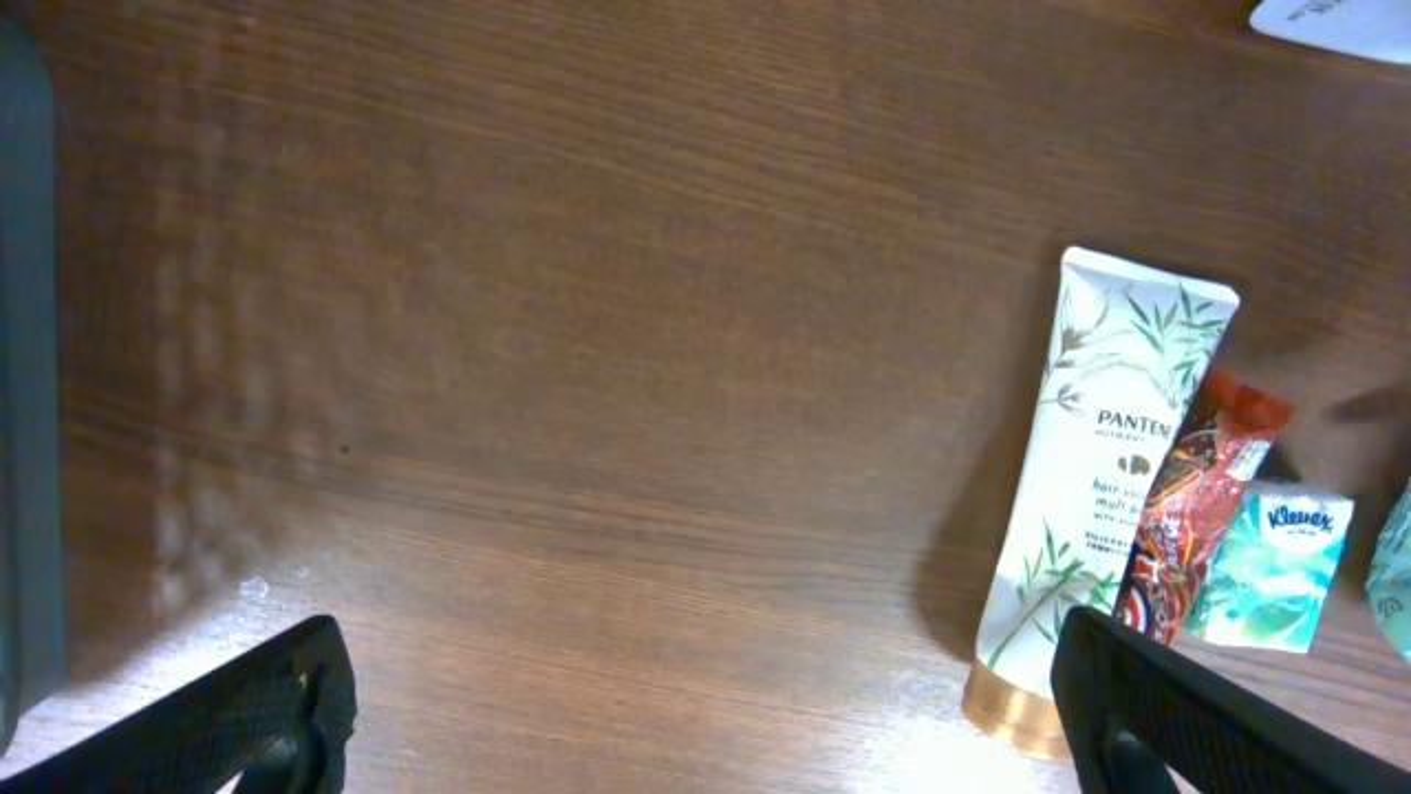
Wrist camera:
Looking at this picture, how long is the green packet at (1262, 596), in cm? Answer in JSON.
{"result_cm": 7.7}
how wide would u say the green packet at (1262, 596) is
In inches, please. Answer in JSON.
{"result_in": 2.0}
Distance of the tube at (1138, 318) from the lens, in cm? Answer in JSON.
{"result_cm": 29.6}
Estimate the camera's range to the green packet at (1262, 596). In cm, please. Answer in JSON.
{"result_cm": 31.3}
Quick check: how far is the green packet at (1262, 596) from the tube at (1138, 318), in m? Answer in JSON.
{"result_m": 0.139}
